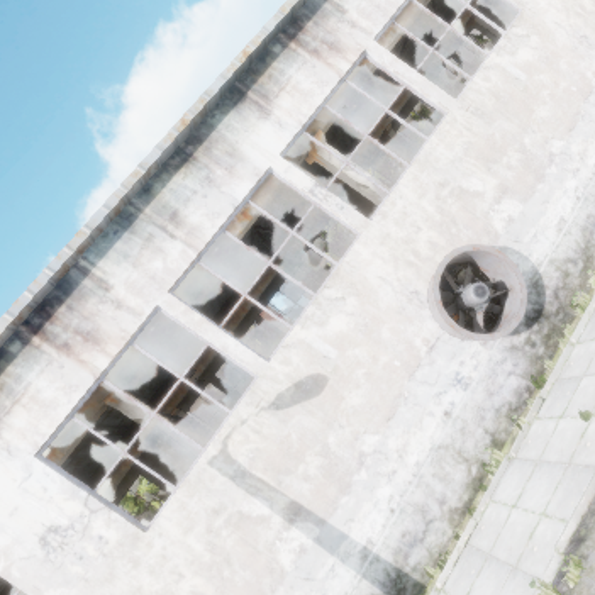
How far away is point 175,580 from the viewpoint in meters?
10.5

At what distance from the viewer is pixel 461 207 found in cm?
1303

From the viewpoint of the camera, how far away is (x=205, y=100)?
12543 mm

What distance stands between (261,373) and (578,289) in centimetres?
797

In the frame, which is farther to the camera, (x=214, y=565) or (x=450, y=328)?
(x=450, y=328)

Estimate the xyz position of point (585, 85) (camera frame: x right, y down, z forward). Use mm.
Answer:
(7788, -5684, 14260)

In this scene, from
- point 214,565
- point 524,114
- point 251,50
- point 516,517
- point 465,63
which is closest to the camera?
point 516,517

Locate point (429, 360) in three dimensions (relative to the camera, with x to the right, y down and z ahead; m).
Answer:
(3.03, 1.44, 12.05)

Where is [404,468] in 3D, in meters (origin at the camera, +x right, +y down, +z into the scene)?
(2.33, 3.71, 11.42)

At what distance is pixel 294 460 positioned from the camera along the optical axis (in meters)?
11.3

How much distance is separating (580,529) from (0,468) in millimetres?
10358

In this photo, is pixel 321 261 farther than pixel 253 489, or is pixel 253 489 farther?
pixel 321 261

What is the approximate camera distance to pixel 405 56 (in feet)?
108

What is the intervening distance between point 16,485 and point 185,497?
10.4ft

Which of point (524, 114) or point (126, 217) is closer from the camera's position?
point (126, 217)

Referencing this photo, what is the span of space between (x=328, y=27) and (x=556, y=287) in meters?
8.58

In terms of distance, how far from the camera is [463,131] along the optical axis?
44.4 ft

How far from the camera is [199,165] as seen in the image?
41.4ft

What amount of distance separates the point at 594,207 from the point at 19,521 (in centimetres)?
1468

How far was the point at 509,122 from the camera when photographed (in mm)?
13737

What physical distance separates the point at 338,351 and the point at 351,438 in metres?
1.89

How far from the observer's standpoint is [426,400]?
11.8 m

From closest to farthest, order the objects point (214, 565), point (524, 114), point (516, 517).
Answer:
1. point (516, 517)
2. point (214, 565)
3. point (524, 114)
